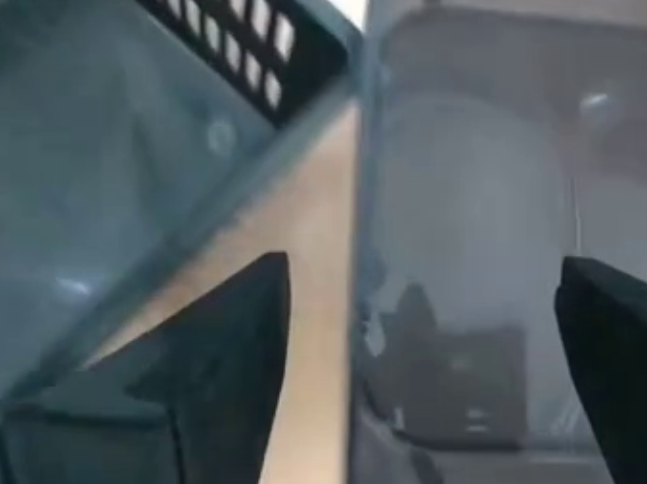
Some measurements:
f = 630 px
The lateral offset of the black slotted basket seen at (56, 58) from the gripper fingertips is 0.089m to the left.
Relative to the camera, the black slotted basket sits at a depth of 0.154m.
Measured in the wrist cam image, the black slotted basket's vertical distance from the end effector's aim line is 0.027m up.
